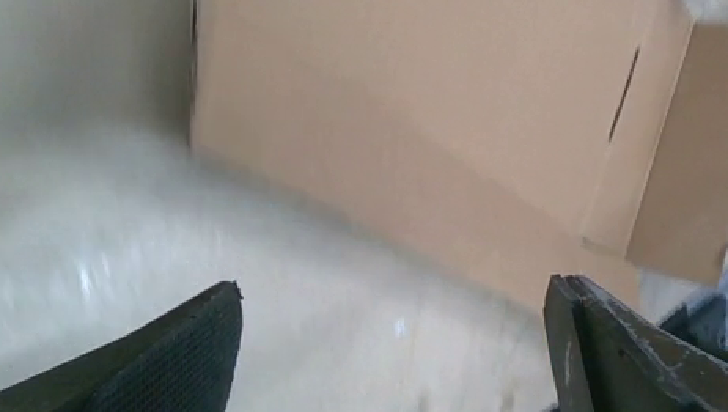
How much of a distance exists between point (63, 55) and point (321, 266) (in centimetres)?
11.1

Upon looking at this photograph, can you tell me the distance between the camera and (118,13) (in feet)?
0.599

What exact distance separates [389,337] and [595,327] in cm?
16.4

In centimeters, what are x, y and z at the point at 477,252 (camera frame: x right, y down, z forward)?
(5.1, 2.0, 29.9)

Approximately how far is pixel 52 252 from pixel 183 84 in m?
0.056

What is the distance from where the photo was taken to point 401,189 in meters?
0.253

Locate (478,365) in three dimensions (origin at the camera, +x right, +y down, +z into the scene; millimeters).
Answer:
(57, 78, 331)

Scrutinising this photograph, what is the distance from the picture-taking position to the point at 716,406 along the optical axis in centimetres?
7.9

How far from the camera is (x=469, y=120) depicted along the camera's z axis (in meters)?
0.290

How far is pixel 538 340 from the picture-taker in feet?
1.210

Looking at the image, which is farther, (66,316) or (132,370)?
(66,316)

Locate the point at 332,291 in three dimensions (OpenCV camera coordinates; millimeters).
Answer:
(-11, 31, 254)

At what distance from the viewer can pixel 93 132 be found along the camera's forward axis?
0.606 feet

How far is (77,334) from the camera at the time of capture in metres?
0.192

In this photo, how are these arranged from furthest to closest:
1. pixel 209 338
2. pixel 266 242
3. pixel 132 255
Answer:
pixel 266 242, pixel 132 255, pixel 209 338

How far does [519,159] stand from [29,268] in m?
0.217

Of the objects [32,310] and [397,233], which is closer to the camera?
[32,310]

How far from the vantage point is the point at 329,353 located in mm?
259

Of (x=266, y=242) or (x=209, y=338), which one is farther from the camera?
(x=266, y=242)

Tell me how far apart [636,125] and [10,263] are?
1.148 ft

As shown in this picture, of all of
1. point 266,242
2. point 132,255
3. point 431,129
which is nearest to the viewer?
point 132,255

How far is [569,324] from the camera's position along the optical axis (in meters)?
0.133

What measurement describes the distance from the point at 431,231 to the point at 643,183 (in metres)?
0.232
